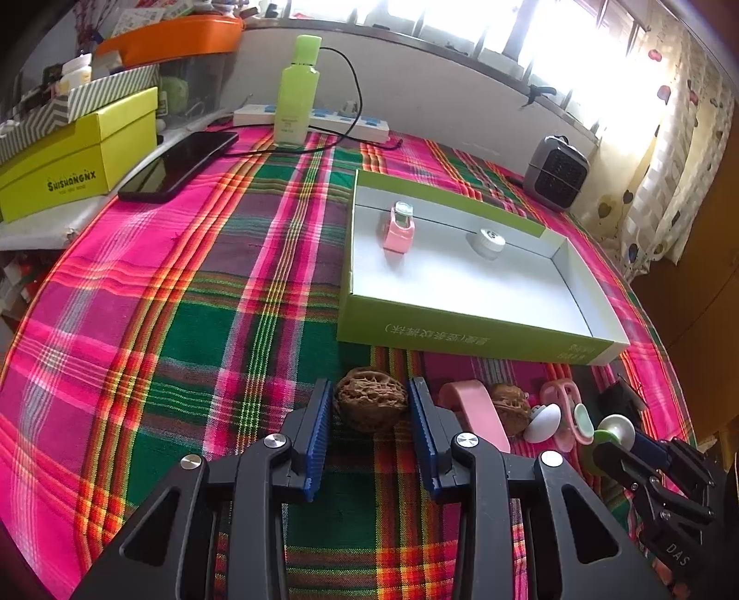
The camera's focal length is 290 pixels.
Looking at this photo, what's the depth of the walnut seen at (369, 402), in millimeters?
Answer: It's about 106 mm away.
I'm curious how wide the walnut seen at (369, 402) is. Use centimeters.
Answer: Maybe 3.0 cm.
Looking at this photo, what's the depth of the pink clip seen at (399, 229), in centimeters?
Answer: Somewhere near 19.2 cm.
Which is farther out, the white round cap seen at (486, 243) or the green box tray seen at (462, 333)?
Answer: The white round cap is further.
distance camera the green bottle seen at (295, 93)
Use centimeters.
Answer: Estimated at 25.2 cm.
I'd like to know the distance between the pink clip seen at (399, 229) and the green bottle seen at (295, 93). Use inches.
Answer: Just about 9.3 in.
